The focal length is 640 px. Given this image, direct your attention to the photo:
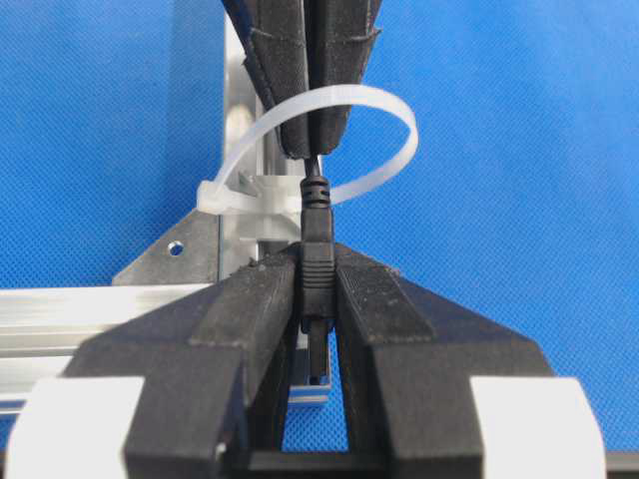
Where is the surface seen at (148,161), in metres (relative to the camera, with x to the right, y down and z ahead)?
(-0.054, -0.025, 0.214)

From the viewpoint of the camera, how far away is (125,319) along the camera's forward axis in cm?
16.5

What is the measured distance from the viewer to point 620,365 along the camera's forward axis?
0.636 feet

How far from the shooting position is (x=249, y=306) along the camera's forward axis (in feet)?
0.314

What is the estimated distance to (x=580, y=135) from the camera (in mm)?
229

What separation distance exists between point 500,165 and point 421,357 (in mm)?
163

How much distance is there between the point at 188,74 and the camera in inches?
9.04

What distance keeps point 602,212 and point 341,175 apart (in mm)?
90

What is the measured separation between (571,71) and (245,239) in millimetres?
150

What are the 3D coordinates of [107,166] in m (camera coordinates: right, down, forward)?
(-0.067, -0.023, 0.212)

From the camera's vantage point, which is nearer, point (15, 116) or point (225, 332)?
point (225, 332)

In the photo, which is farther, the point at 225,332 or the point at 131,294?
the point at 131,294

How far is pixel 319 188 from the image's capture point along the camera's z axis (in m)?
0.160

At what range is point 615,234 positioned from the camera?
0.213m

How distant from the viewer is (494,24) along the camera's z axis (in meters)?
0.249

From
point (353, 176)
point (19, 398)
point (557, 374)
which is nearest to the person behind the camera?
point (19, 398)

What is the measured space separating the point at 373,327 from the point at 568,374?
13.0cm
